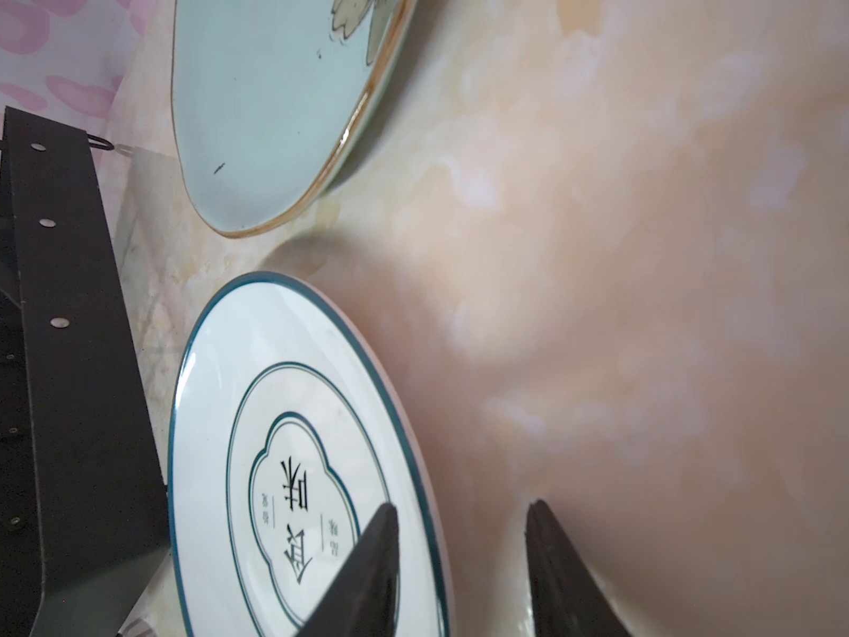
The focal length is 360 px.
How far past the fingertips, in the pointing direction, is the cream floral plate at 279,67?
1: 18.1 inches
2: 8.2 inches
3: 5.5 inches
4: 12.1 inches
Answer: 3
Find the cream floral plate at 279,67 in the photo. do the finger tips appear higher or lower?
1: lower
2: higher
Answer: 1
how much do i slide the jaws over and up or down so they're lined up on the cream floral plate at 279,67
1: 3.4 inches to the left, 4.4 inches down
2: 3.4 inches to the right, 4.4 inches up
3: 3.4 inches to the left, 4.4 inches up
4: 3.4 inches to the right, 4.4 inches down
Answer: 3
